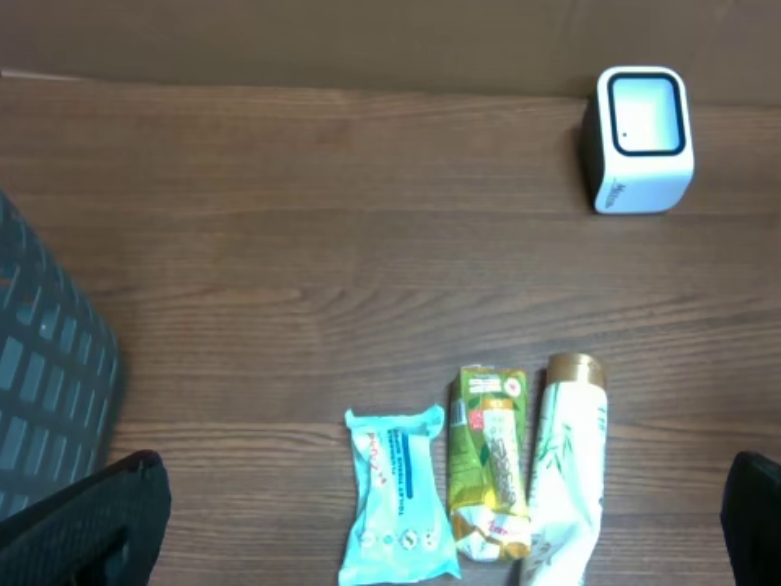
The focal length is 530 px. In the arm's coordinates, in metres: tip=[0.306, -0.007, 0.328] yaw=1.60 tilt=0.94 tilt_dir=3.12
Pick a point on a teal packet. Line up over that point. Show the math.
Teal packet: at (399, 552)
Going straight down, the gripper lands at: (399, 546)
Gap right in the picture ≈ 0.000 m
Gap up in the picture ≈ -0.004 m
Picture right, in the arm's axes = (cos(yaw), sin(yaw)) = (cos(1.60), sin(1.60)) = (-0.029, 1.000)
Picture up, in the arm's axes = (-sin(yaw), cos(yaw)) = (-1.000, -0.029)
Move = gap right × picture right + gap up × picture up = 0.000 × (-0.029, 1.000) + (-0.004) × (-1.000, -0.029) = (0.004, 0.000) m
New position = tip + move = (0.306, -0.007) + (0.004, 0.000) = (0.310, -0.007) m
Distance to move = √(0.004² + 0.000²) = 0.004 m
Lined up before the move (within 0.02 m)? 0.004 < 0.02, so yes
